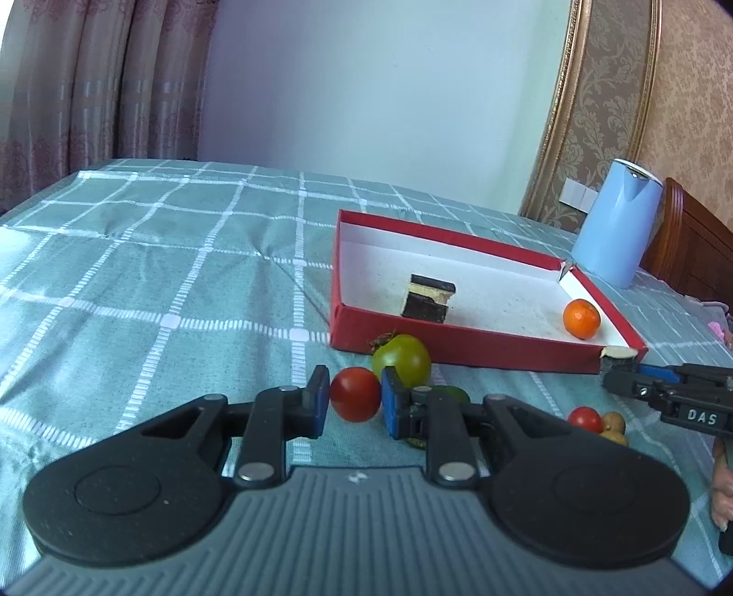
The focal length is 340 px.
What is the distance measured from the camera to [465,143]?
3.451 ft

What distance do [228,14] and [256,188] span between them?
3.279ft

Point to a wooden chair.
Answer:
[697, 247]

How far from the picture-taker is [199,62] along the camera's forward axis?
3.001ft

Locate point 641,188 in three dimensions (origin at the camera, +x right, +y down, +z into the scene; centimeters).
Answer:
(49.6, -19.3, 44.2)

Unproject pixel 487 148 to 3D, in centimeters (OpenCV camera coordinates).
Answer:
(42.1, -51.4, 104.9)

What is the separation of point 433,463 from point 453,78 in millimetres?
1197

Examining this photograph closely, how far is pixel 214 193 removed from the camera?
41.1 cm

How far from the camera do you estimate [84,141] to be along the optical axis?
53.3 centimetres

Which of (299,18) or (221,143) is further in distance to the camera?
(221,143)

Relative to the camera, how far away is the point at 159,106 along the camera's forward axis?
0.851m

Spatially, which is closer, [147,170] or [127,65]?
[147,170]

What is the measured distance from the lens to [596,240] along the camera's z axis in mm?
533

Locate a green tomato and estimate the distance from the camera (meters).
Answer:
(404, 359), 0.184 meters

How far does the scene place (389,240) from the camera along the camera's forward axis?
0.372 metres

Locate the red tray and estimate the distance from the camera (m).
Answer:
(459,346), 0.219 m

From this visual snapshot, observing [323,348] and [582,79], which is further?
[582,79]

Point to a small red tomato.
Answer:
[585, 418]

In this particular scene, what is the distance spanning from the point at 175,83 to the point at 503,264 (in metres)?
1.163

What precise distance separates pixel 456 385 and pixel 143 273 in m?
0.249

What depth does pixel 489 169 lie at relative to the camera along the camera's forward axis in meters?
1.085
